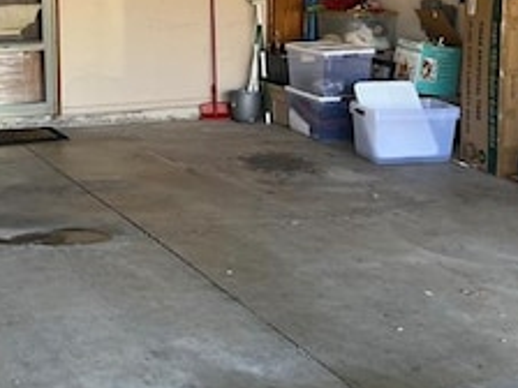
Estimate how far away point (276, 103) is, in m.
8.383
